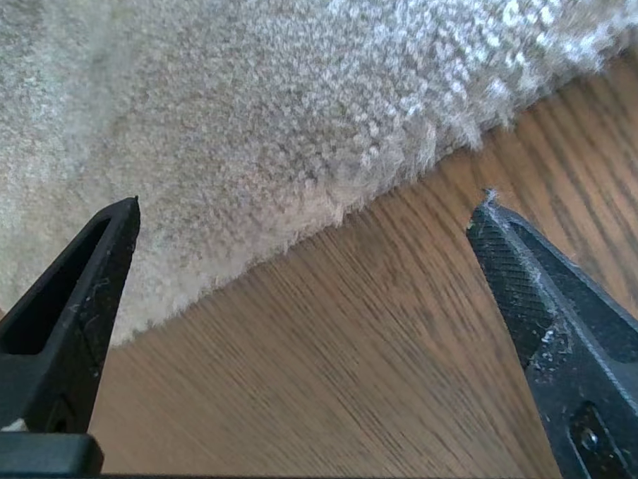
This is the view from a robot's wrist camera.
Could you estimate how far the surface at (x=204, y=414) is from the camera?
Measured from the camera, the surface at (x=204, y=414) is 26.4cm away.
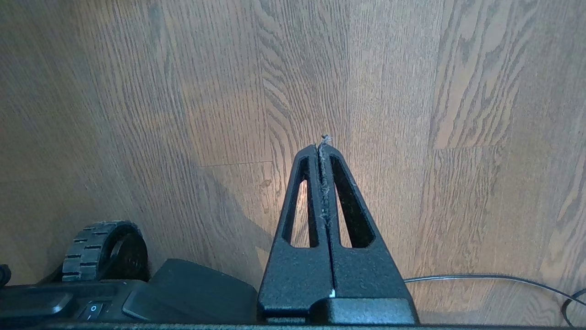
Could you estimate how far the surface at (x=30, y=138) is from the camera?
Measured from the camera, the surface at (x=30, y=138) is 47.1cm away.
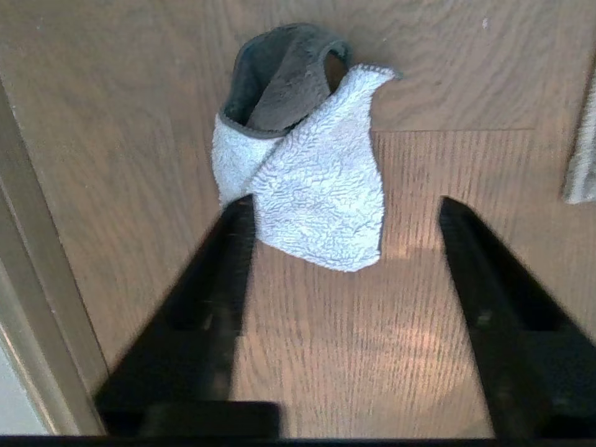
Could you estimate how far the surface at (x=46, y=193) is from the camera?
Measured from the camera, the surface at (x=46, y=193) is 32.2cm away.
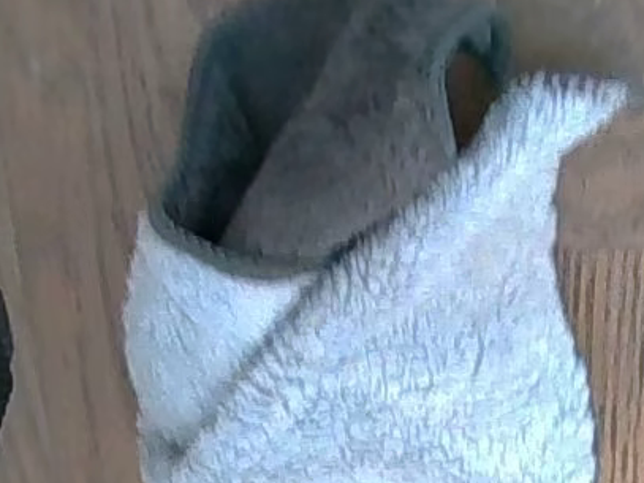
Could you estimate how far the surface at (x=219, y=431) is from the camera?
Measured from the camera, the surface at (x=219, y=431) is 22.6cm away.
